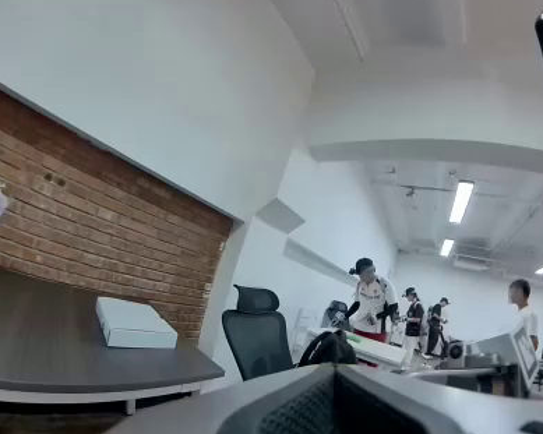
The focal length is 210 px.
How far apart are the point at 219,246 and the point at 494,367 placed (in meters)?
1.639

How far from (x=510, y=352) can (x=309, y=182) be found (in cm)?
173.5

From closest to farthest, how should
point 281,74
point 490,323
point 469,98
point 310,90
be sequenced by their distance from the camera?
1. point 469,98
2. point 281,74
3. point 310,90
4. point 490,323

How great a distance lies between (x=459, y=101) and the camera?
102.2 centimetres

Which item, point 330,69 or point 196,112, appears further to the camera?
point 330,69

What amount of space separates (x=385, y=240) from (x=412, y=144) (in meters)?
3.672

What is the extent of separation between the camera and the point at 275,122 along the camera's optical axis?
173.6cm

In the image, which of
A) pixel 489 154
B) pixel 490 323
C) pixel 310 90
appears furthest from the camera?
pixel 490 323

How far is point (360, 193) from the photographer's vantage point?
3056 millimetres

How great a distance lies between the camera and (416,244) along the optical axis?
15.089 feet

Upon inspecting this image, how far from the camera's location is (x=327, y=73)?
2.053 m

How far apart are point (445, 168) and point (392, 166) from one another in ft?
2.546

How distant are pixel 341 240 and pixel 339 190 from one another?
0.659 meters

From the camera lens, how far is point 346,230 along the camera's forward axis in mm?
2773

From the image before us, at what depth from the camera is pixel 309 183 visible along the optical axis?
1773mm

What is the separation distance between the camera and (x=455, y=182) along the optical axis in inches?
95.04

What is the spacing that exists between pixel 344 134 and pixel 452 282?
5215 mm

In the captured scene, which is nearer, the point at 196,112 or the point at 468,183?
the point at 196,112

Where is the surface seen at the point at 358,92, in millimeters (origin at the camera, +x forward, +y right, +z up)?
(1628, 665, 1094)

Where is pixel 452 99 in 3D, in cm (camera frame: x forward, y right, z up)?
(106.0, 115.3, 89.5)

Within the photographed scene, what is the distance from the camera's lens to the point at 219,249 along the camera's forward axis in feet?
5.306

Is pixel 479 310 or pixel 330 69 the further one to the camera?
pixel 479 310

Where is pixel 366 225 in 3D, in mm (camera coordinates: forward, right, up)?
(3307, 1575, -103)
